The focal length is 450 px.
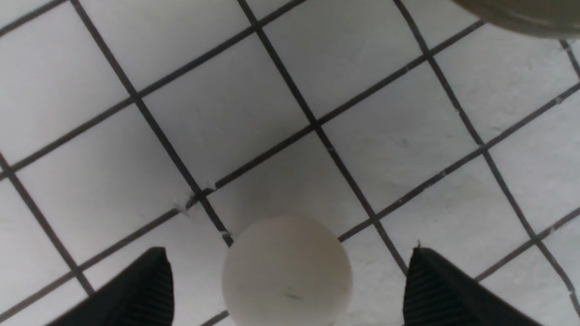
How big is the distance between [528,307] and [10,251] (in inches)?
7.29

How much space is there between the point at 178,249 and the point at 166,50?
0.069m

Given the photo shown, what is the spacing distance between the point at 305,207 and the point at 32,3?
0.379ft

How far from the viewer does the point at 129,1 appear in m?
0.155

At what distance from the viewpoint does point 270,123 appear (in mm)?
159

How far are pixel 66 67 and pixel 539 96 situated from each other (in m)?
0.171

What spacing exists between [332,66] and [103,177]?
0.089 meters

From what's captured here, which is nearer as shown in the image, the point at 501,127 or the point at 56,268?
the point at 56,268

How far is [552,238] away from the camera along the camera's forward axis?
172 millimetres

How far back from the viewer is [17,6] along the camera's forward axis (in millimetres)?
150

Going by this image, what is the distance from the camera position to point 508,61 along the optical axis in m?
0.171

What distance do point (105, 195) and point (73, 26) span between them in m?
0.058

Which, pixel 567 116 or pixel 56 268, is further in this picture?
pixel 567 116

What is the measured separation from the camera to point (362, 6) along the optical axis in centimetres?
16.5

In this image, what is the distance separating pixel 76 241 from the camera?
0.495 ft

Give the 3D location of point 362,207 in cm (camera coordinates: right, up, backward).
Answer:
(2.6, -1.6, -16.3)

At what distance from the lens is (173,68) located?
0.512 feet

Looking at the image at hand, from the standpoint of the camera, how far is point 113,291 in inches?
3.50

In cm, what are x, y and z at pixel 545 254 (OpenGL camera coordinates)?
(9.6, -3.5, -17.2)

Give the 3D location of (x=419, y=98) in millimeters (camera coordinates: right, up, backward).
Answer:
(47, 24, -167)
